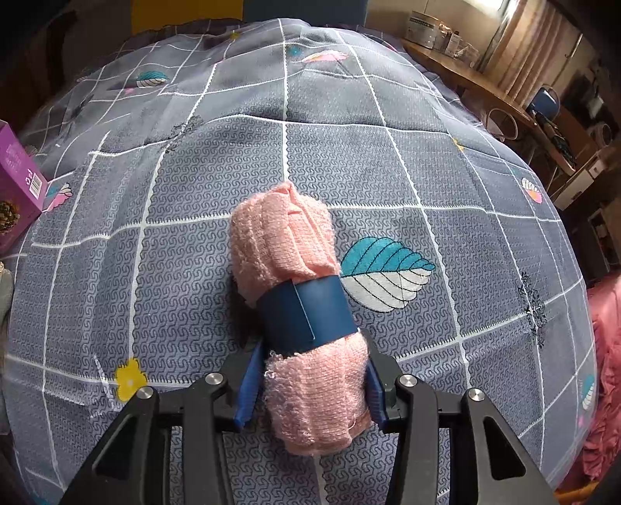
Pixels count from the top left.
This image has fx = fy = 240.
[request] what's the real distance the spot at (302, 392) to the rolled pink towel at (299, 295)
(Unit: mm) No need to be exact. Spell it out.
[reply] Thirty-nine millimetres.
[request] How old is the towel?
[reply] Can't tell from the photo.
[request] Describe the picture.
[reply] A gripper with blue pads holds a rolled pink towel wrapped in a blue band above a grey bedspread with white lines and leaf designs, with a cluttered desk in the background.
[request] Along the optical axis, what's the offset from the rolled pink towel at (299, 295) to the bedspread at (194, 194) (mm)? No need to be exact. Spell it out.
[reply] Fifty-six millimetres.
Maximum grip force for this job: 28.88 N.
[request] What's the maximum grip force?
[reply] The maximum grip force is 28.88 N.
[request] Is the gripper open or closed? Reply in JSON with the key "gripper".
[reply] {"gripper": "closed around an object"}
